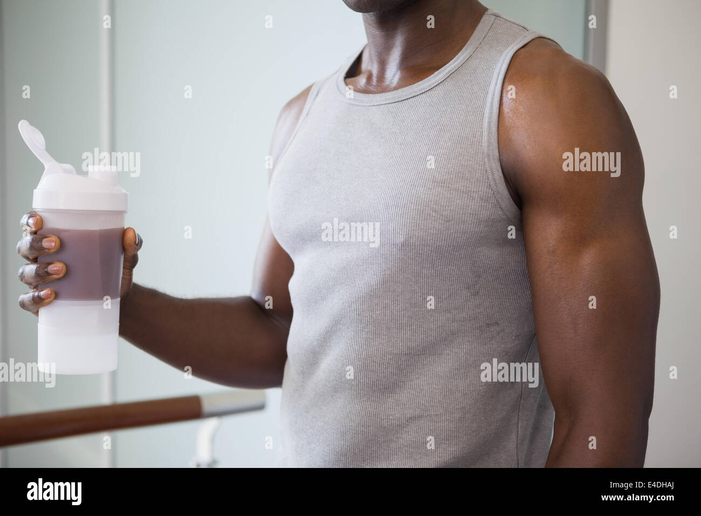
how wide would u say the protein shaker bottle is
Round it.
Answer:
0.08 meters
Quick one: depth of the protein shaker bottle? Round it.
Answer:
0.89 meters
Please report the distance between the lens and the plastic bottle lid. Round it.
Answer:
0.88 meters
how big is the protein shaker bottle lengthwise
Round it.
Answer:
0.24 meters
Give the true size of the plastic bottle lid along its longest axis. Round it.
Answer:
0.12 meters
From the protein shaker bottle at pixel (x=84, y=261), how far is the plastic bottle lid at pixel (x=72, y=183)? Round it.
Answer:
0.08 meters
